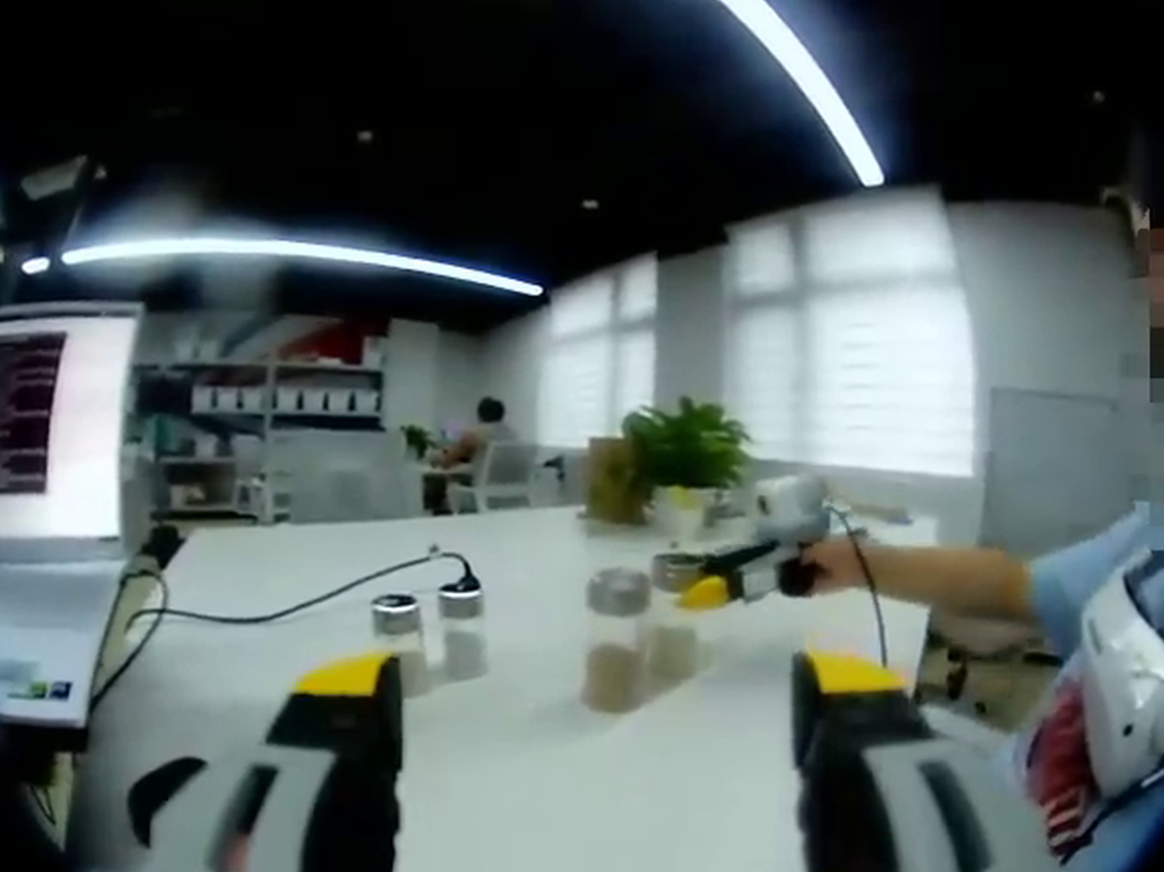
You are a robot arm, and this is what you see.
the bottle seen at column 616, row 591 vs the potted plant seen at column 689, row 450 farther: The potted plant
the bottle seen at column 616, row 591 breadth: 46 mm
